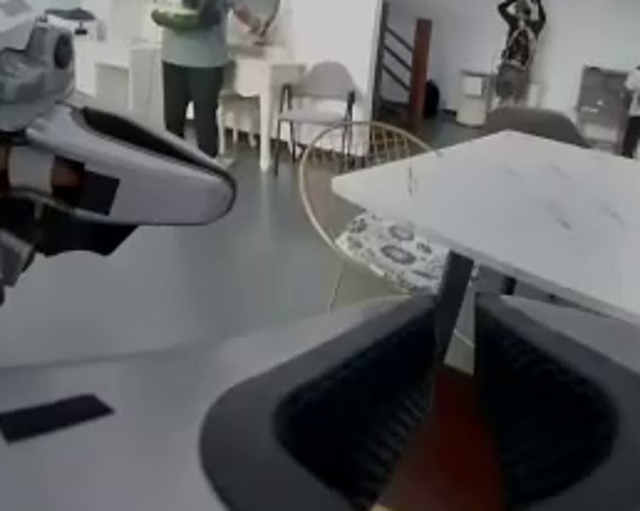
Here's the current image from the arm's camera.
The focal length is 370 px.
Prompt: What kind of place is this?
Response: It is an indoor room with white walls, a grey floor and several pieces of furniture.

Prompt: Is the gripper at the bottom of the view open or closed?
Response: The gripper is open, with a gap between its two dark fingers.

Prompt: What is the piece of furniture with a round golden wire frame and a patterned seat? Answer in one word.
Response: Chair

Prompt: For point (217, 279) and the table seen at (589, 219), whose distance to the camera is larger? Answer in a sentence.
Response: Of point (217, 279) and the table seen at (589, 219), the one sitting further away is point (217, 279).

